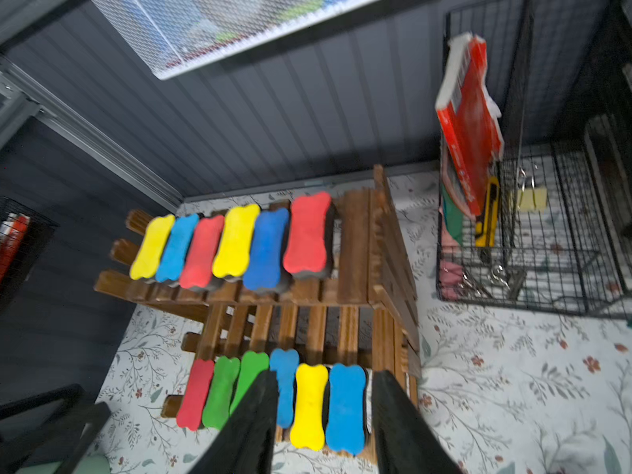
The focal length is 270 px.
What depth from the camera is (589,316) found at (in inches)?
13.70

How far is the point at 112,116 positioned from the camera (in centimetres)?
60.8

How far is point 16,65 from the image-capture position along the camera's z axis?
1.764 feet

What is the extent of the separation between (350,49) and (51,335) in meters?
0.80

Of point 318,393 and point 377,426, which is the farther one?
point 318,393

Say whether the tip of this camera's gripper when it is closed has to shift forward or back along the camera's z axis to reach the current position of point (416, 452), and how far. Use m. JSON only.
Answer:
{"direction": "back", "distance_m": 0.036}

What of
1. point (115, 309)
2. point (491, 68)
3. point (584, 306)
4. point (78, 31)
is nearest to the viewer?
point (584, 306)

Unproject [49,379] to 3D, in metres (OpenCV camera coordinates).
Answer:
(-0.562, 0.283, 0.592)

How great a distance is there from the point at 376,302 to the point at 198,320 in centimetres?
30.3

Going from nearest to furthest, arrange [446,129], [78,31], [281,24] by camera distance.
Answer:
1. [281,24]
2. [446,129]
3. [78,31]

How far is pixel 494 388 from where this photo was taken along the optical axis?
1.177 ft

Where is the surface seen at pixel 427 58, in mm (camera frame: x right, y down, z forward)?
(169, -249, 387)

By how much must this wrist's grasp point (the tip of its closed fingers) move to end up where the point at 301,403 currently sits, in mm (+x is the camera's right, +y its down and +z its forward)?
(-20, 116, 190)

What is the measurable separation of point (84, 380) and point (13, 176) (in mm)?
440

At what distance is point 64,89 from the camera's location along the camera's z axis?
56.6cm

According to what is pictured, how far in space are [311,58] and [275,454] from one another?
1.943 feet

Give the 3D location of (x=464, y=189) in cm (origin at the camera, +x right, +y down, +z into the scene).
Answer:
(23.0, -6.9, 40.0)

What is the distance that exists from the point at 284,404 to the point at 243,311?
5.51 inches

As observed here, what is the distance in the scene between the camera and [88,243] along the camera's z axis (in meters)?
0.66

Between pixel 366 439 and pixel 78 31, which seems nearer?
pixel 366 439

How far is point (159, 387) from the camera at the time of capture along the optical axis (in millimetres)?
577

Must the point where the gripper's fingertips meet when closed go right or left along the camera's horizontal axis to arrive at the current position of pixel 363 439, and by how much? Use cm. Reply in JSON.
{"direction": "right", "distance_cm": 4.1}

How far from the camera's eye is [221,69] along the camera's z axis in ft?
1.52

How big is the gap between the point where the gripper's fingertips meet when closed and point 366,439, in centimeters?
21.6

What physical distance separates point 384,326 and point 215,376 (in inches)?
8.58

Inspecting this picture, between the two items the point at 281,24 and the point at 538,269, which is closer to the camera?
the point at 281,24

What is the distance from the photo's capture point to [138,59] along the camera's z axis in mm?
481
